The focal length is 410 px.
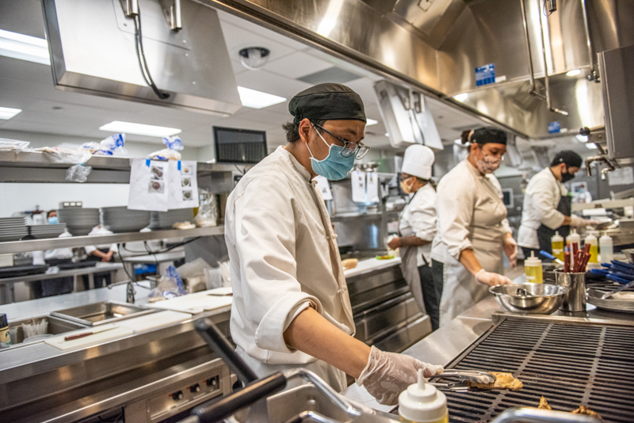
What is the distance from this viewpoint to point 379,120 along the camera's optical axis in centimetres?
763

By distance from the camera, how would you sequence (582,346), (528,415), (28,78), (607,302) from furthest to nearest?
(28,78)
(607,302)
(582,346)
(528,415)

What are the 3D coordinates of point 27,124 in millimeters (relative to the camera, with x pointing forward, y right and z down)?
(6543, -4679, -1402)

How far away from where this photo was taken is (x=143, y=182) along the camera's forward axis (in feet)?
7.78

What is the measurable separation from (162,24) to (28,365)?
169 centimetres

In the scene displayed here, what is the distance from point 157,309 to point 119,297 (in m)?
0.77

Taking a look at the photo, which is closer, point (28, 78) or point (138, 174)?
point (138, 174)

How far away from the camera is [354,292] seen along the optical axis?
10.9 feet

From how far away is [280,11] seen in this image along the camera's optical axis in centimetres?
155

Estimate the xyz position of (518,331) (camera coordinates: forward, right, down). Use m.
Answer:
(1.42, 0.71, 0.42)

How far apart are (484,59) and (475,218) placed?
1.04 meters

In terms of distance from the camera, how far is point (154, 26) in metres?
2.07

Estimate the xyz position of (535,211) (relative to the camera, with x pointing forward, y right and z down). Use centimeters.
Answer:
(454, 245, 0)

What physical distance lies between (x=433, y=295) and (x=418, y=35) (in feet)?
7.78

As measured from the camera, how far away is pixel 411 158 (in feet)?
12.7

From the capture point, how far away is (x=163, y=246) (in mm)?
8094

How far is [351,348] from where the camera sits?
890mm

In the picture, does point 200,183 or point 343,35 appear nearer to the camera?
point 343,35

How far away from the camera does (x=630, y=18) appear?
2.20 m

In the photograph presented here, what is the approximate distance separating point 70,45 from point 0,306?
2061mm

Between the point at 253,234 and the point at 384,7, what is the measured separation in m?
1.71

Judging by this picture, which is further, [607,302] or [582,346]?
[607,302]

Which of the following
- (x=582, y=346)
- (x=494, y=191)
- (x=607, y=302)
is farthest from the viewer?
(x=494, y=191)
